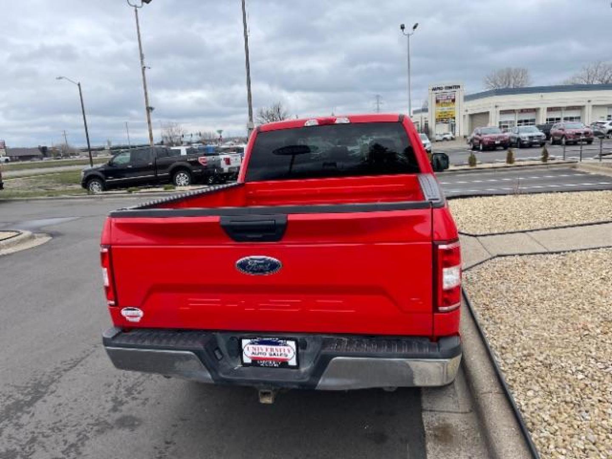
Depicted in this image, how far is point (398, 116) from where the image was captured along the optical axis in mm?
4594

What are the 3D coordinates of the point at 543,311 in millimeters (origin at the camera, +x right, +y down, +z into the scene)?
(2213, 767, 4488)

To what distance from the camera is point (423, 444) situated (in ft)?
9.87

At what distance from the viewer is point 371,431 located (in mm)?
3201

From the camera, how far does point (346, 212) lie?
2.45 m

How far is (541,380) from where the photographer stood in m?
3.36

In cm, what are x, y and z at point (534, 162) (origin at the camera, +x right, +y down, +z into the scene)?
(984, -288, 2073)

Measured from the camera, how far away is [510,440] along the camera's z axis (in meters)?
2.81

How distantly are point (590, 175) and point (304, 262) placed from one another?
656 inches

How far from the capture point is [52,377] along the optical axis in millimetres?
4090

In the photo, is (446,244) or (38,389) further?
(38,389)

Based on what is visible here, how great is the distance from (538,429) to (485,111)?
66.6 m

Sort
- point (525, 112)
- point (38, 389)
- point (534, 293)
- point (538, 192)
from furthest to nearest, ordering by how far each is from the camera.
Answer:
1. point (525, 112)
2. point (538, 192)
3. point (534, 293)
4. point (38, 389)

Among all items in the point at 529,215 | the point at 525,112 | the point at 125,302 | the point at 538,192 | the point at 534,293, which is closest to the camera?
the point at 125,302

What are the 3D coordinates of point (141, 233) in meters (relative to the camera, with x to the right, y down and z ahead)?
(-0.95, 0.03, 2.77)

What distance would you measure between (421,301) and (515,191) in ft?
34.2

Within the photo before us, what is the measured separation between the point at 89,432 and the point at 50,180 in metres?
30.6

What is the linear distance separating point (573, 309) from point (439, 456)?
7.94ft

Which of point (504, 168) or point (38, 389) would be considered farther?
point (504, 168)

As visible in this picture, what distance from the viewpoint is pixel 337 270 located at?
8.29 feet

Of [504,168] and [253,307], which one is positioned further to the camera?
[504,168]

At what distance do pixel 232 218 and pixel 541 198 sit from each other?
32.5 feet

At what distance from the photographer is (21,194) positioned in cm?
2145
